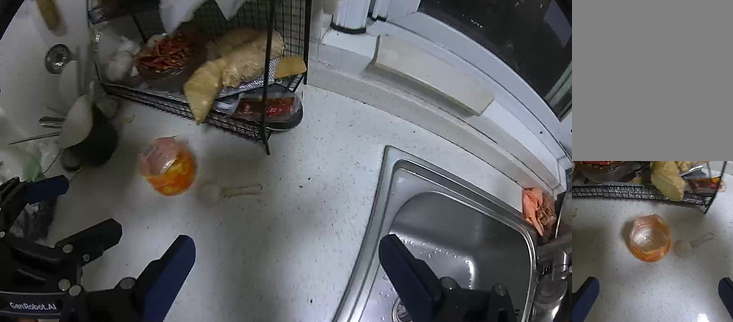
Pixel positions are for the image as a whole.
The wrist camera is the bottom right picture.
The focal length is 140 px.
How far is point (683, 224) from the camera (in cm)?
26.6
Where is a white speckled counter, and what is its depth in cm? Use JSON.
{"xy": [656, 300], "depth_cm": 21.4}
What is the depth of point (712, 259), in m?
0.244
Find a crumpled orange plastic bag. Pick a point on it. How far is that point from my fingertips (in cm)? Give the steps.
Where the fingertips would meet: at (657, 272), depth ≈ 13.1 cm
Crumpled orange plastic bag: at (649, 240), depth ≈ 24.5 cm
Ahead = object depth − fingertip depth = 24.5 − 13.1 = 11.4 cm
Right of the fingertips ≈ -1.4 cm
Down from the fingertips ≈ -2.7 cm
Total distance = √(ahead² + right² + down²) = √(11.4² + (-1.4)² + (-2.7)²) = 11.8 cm
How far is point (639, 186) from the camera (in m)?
0.233
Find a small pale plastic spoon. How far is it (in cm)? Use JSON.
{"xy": [689, 244], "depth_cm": 25.2}
